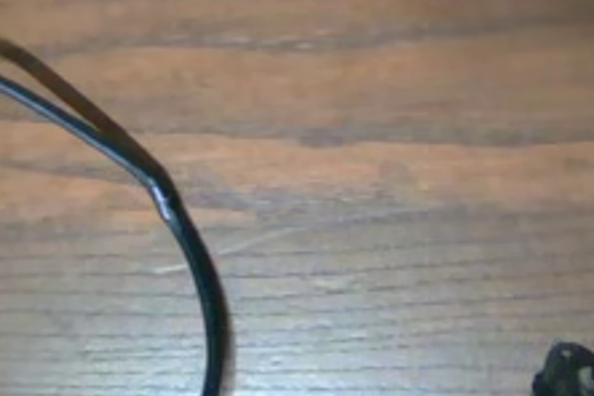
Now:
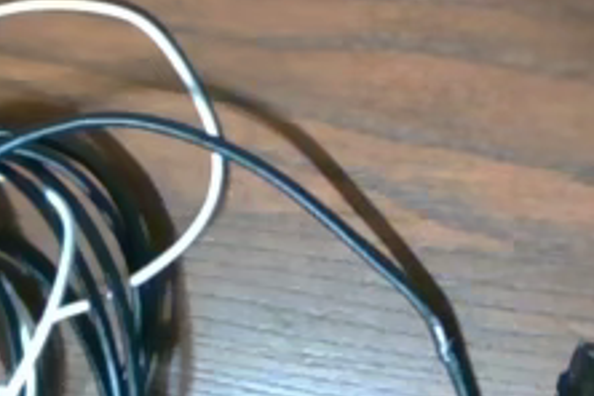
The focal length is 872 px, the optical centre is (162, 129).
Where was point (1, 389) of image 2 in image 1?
out of view
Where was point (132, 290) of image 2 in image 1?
out of view
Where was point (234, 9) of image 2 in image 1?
out of view
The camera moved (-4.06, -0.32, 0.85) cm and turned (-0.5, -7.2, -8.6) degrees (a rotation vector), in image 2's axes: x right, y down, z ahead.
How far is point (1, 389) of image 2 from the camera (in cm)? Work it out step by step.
Same point in image 1: out of view, so can't triangulate
Depth ≈ 29.2 cm
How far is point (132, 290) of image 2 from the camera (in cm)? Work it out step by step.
Same point in image 1: out of view, so can't triangulate
Depth ≈ 26.2 cm
